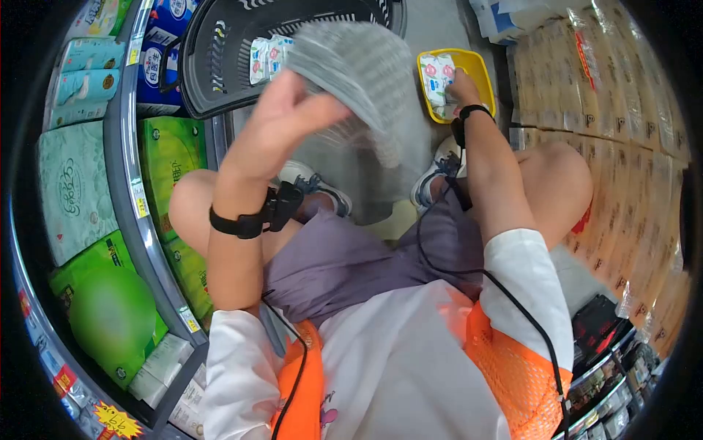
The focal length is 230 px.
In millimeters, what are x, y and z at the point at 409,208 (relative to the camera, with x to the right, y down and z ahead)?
(176, -34, 708)

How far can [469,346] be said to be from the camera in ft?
0.693

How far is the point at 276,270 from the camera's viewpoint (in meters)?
0.365

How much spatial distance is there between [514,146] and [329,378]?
2.390 ft

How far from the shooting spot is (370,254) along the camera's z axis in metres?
0.452

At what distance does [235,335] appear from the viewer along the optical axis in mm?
238

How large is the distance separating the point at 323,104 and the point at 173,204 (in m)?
0.322

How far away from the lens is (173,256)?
0.496 metres

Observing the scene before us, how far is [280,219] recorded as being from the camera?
28.0cm

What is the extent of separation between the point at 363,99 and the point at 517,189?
0.258 metres

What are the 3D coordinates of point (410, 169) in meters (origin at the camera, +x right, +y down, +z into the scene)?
(0.183, -0.163, 0.719)

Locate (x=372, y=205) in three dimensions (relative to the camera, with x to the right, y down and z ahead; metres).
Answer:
(0.058, -0.047, 0.748)

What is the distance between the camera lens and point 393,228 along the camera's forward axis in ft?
2.046

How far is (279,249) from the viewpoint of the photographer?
14.61 inches

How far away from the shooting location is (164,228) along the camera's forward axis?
1.539ft
